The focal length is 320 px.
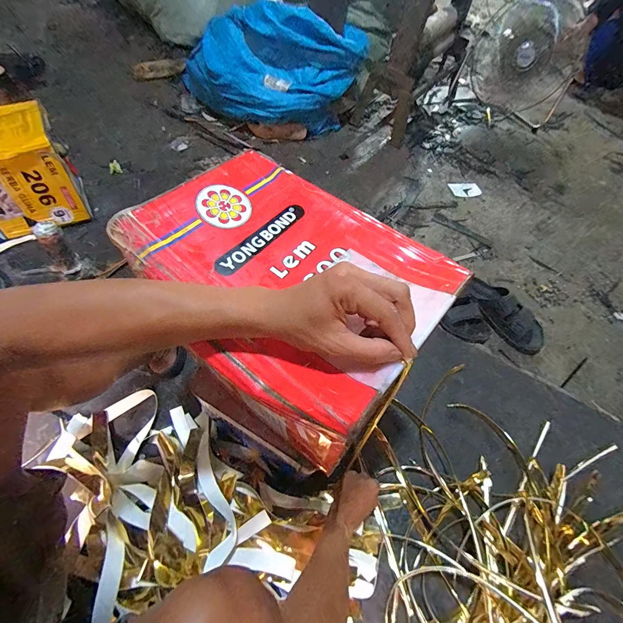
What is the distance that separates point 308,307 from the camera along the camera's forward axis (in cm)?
25.7

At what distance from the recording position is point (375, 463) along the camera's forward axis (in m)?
0.67

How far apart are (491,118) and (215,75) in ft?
4.18

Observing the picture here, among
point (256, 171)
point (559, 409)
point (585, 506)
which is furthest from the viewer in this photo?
point (559, 409)

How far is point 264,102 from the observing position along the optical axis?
113.8cm

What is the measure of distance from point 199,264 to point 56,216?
75.1 cm

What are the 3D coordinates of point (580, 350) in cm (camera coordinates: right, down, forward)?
(72.7, 10.6, 85.4)

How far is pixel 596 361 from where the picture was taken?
2.751 ft

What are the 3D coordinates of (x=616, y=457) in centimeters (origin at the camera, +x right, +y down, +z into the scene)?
(64.6, 30.9, 66.9)

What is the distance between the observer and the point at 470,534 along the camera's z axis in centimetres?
57.9

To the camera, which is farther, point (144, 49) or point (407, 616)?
point (144, 49)

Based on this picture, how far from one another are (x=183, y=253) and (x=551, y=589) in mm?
770

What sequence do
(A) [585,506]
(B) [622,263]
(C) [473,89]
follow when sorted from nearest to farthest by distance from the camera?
1. (A) [585,506]
2. (B) [622,263]
3. (C) [473,89]

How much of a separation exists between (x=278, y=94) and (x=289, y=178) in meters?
0.90

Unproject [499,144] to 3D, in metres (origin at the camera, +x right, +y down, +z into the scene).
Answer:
(0.835, -0.744, 1.406)

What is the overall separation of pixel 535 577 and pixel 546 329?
603 millimetres

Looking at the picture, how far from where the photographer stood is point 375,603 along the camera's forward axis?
535 millimetres

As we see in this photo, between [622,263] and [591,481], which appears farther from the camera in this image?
[622,263]

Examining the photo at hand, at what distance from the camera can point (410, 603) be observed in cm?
53.0

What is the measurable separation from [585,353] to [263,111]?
4.207 feet

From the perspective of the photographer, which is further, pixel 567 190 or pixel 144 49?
pixel 144 49

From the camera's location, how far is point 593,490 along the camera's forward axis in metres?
0.63

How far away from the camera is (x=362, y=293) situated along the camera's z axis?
249 millimetres
